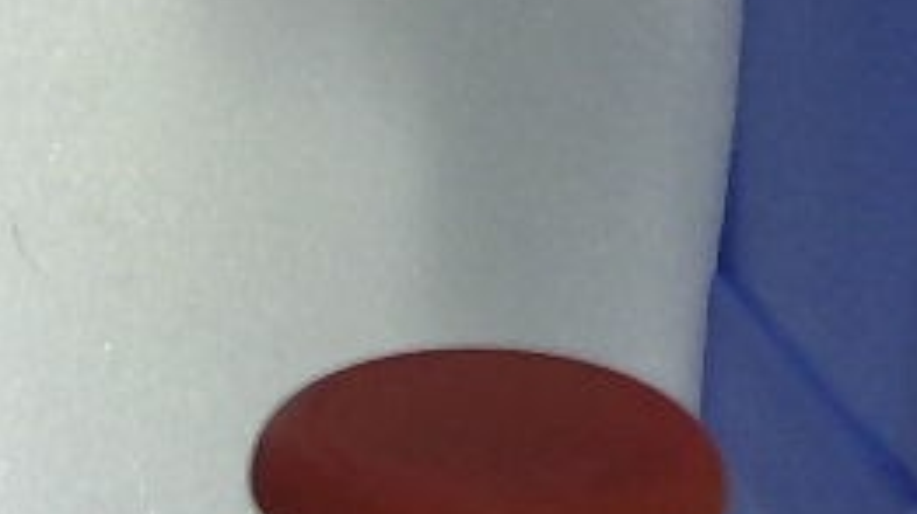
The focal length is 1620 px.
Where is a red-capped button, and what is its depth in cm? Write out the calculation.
Position in the image: (474, 484)
Opposite edges: (253, 489), (722, 489)
Size in the image = 722 - 253 = 469 px
Real size ≈ 4.1 cm
Depth = focal length × real size / size in the image = 1620 × 4.1 / 469 = 14.2 cm
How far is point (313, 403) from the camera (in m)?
0.153
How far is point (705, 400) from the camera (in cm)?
32.4
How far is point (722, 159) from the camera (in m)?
0.318
